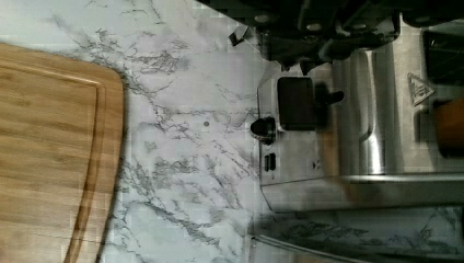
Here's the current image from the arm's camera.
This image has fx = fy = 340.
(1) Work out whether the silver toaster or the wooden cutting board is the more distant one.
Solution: The wooden cutting board.
